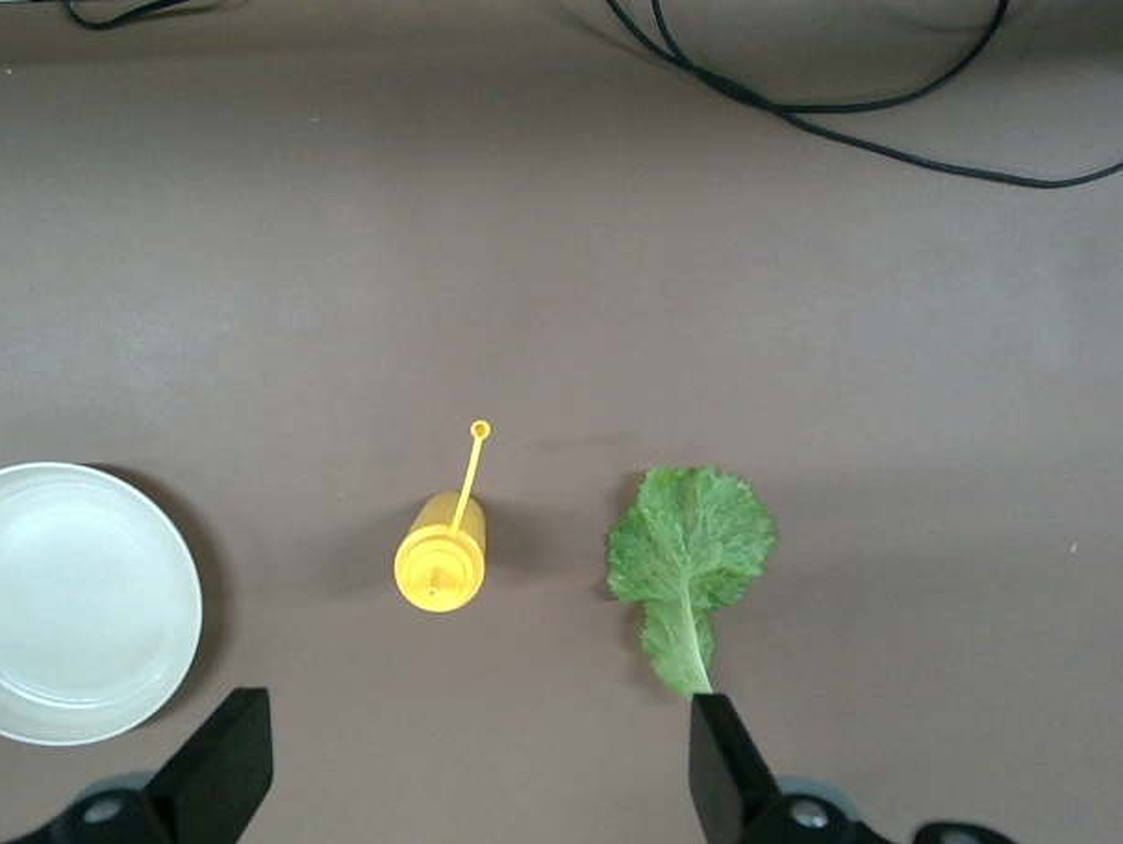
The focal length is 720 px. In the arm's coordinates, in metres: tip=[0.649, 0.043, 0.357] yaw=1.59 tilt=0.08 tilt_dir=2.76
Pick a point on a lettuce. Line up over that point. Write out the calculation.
Lettuce: pixel (690, 557)
Spot straight below the gripper: (500, 509)
Offset right in the picture ≈ 0.133 m
Offset up in the picture ≈ -0.035 m
Picture right, in the arm's axes = (cos(yaw), sin(yaw)) = (cos(1.59), sin(1.59)) = (-0.019, 1.000)
Picture up, in the arm's axes = (-sin(yaw), cos(yaw)) = (-1.000, -0.019)
Move = offset right · picture right + offset up · picture up = 0.133 · (-0.019, 1.000) + (-0.035) · (-1.000, -0.019) = (0.032, 0.134) m
Goal = tip + move = (0.649, 0.043) + (0.032, 0.134) = (0.681, 0.177) m
Length of the move = √(0.032² + 0.134²) = 0.138 m
Lined up already (within 0.02 m)? 0.138 ≥ 0.02, so no
